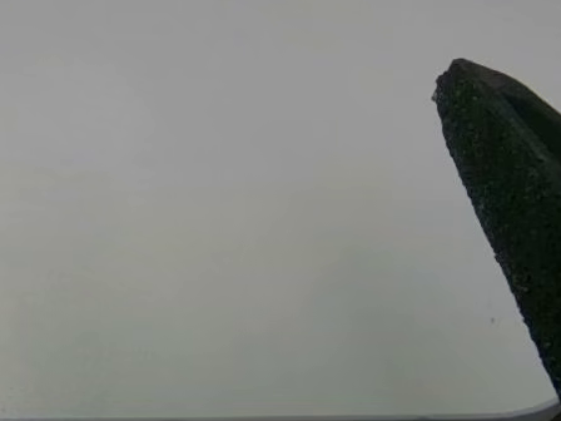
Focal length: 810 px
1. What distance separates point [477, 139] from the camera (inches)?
Estimated at 4.9 inches.
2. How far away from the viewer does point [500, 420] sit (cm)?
It's 24.7 centimeters away.
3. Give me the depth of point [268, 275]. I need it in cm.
Close to 26.2 centimeters.
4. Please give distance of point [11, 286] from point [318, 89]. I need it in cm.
Roughly 14.4 centimeters.
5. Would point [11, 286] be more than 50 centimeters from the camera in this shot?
No.
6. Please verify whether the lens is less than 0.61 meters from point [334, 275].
Yes.
